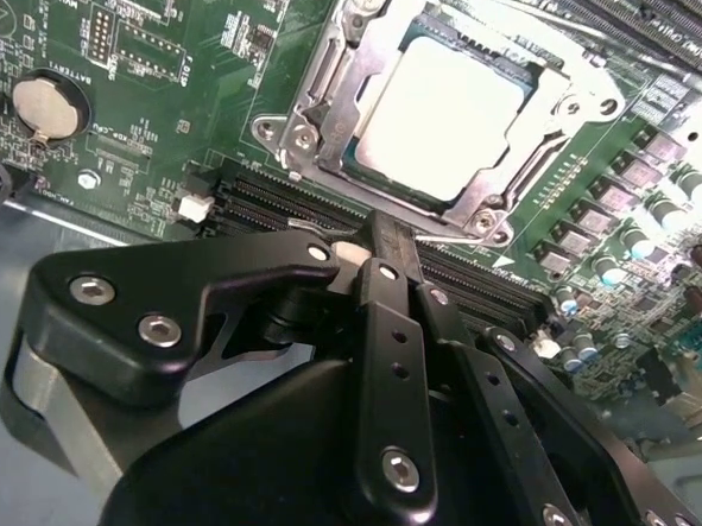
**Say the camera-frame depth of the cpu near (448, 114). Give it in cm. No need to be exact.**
14 centimetres.

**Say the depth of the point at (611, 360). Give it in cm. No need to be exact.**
22 centimetres.

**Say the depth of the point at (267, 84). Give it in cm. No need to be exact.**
15 centimetres.

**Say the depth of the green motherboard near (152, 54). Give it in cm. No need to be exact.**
14 centimetres.

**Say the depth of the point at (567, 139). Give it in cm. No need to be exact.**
15 centimetres.

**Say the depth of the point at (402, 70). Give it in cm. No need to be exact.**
14 centimetres.

